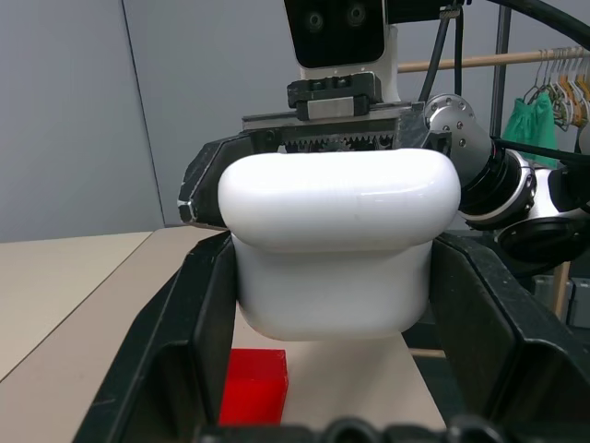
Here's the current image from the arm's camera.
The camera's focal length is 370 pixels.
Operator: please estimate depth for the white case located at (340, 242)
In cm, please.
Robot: Approx. 7.5 centimetres.
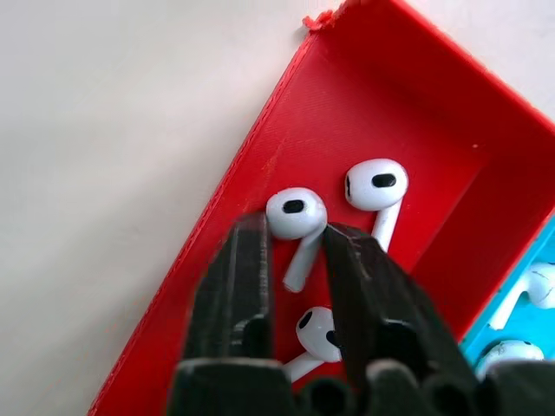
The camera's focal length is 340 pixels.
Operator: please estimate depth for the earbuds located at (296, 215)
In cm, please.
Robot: Approx. 9.5 centimetres.
